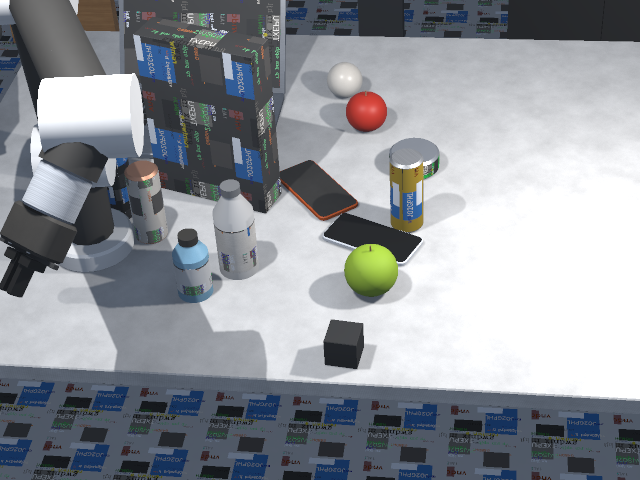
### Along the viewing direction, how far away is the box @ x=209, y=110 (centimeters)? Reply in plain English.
Approximately 204 cm.

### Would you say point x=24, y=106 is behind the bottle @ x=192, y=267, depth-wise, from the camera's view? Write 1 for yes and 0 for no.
1

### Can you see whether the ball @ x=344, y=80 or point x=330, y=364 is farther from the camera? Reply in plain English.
Farther: the ball @ x=344, y=80

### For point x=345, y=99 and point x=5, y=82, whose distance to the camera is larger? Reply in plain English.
Farther: point x=5, y=82

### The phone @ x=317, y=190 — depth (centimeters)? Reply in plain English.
216 cm from the camera.

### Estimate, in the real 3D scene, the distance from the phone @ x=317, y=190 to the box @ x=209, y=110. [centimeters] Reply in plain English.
roughly 24 cm

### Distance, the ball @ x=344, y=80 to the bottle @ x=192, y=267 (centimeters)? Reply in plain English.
58 cm

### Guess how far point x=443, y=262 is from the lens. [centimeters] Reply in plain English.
Around 201 cm.

